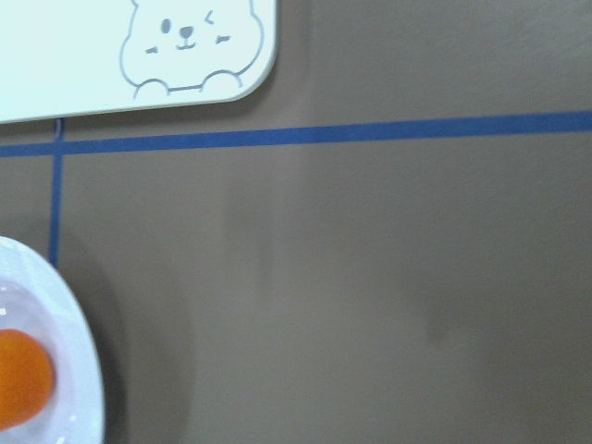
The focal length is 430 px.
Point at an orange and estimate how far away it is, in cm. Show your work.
Position in the image: (25, 364)
Edges: (27, 335), (27, 420)
Size in pixels = 420 − 335 = 85 px
Actual size ≈ 5.9 cm
Distance from the camera = focal length × actual size ÷ size in pixels = 430 × 5.9 ÷ 85 = 29.8 cm
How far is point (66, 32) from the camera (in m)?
0.34
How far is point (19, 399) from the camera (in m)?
0.29
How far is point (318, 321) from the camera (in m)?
0.25
